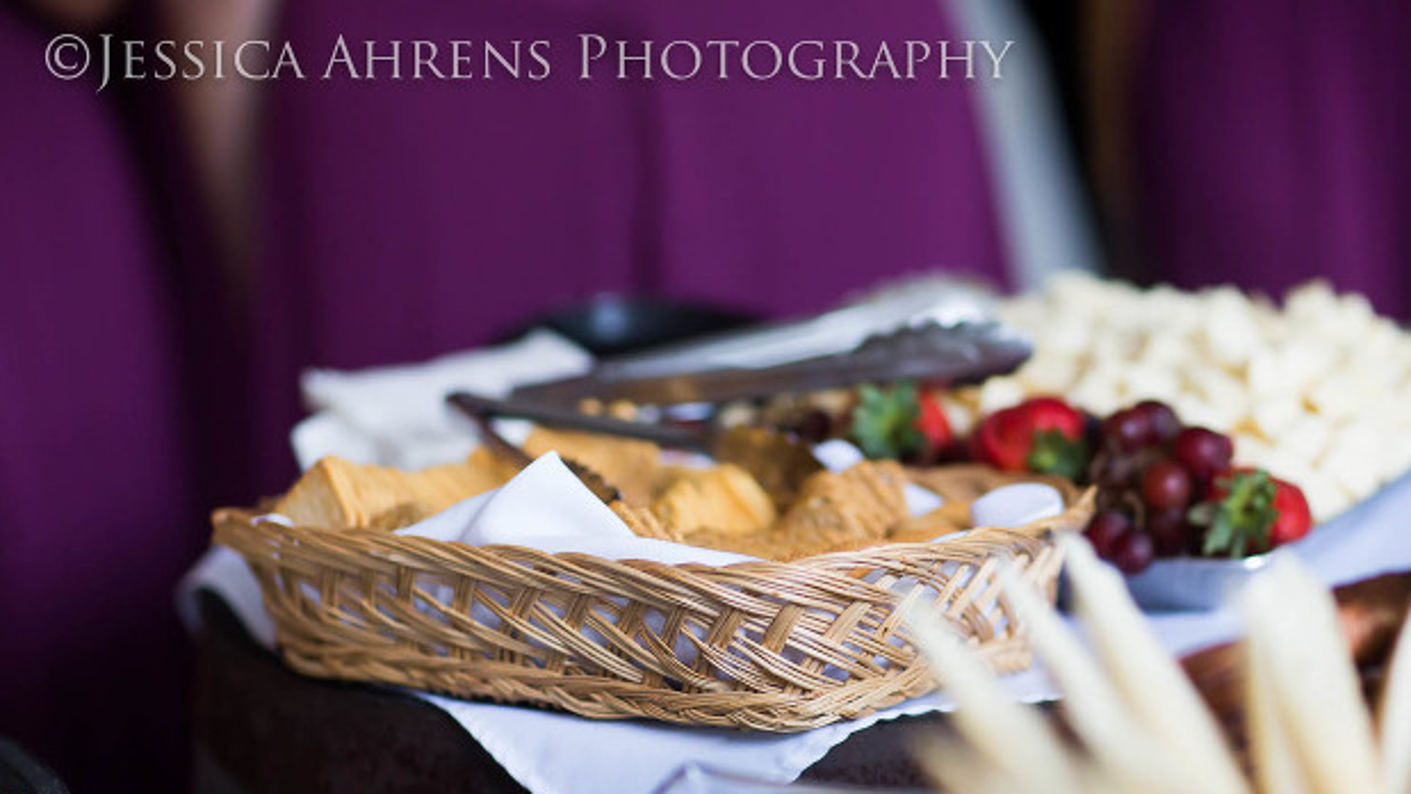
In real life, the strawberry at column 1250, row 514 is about 43 mm long.
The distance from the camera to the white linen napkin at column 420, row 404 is 979 mm.
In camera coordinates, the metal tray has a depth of 809 mm.
